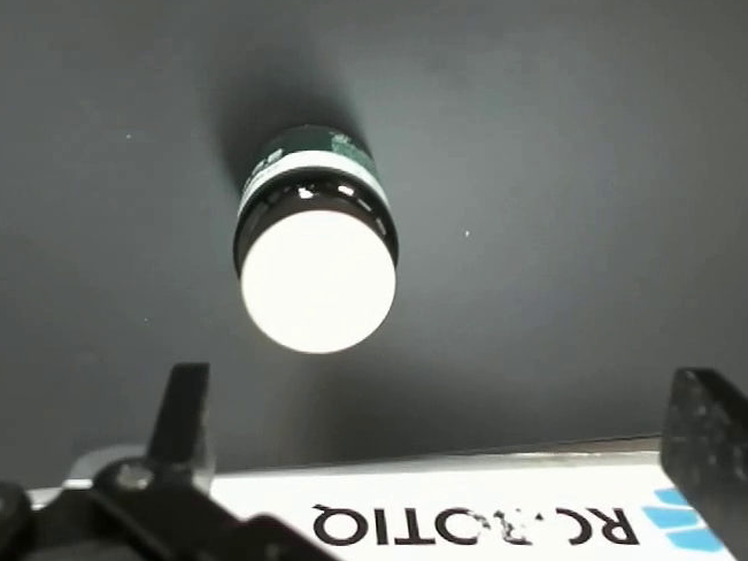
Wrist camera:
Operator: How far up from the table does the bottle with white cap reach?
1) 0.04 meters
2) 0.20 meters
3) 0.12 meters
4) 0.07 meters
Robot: 3
